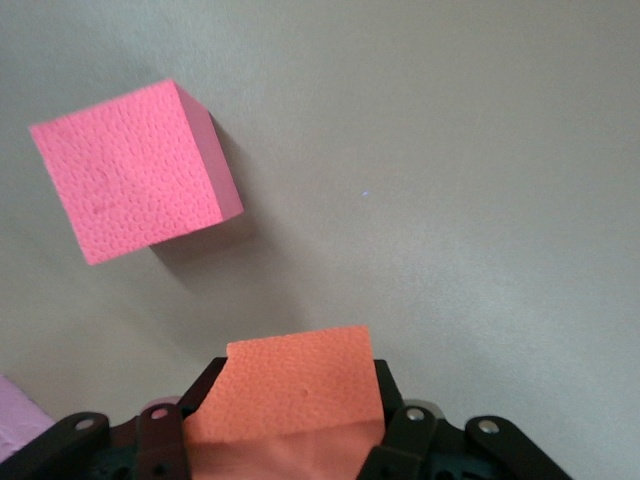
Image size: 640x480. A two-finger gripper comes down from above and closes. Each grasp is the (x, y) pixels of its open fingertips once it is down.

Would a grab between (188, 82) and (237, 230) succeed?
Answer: Yes

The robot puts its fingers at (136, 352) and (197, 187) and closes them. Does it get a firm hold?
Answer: No

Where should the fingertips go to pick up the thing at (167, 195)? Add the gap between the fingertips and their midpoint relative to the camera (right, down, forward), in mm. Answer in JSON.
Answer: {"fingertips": [[131, 263], [195, 88]], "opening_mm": 90, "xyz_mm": [-77, -32, 185]}

